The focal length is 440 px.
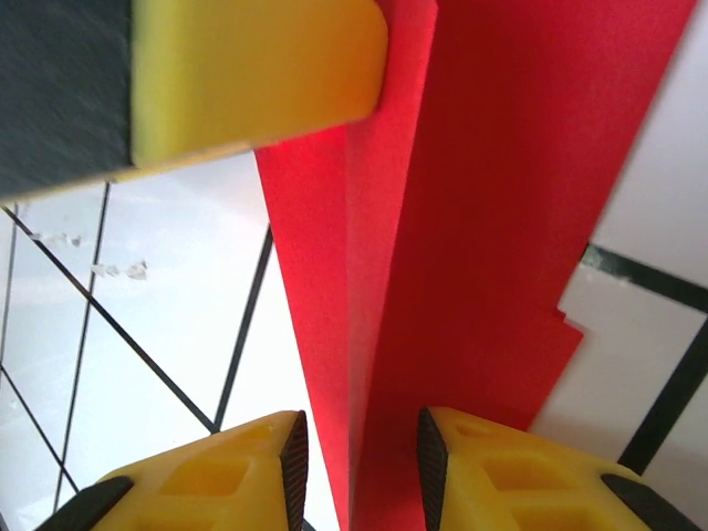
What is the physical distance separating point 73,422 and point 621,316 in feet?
0.800

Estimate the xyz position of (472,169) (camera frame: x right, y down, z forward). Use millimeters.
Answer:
(23, -19, 83)

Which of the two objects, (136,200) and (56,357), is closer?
(136,200)

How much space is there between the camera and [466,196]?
0.084 meters

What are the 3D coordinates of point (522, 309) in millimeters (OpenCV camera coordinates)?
(33, 8, 85)

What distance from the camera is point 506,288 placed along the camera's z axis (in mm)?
86

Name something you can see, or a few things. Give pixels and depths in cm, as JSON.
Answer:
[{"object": "paper", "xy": [498, 221], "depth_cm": 8.4}]

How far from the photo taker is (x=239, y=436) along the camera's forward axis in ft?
0.251

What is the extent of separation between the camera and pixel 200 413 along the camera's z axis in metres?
0.152

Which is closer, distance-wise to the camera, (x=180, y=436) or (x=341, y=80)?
(x=341, y=80)

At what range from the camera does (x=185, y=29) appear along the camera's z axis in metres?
0.044

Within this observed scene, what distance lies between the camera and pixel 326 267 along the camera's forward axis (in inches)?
4.48

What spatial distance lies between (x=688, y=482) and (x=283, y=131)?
8.6 cm

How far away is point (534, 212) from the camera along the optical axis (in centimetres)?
8.2

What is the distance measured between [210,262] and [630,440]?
0.122 m

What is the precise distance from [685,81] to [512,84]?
0.026m

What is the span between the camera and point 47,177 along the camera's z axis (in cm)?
4.6

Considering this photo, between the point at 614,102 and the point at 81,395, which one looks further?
the point at 81,395
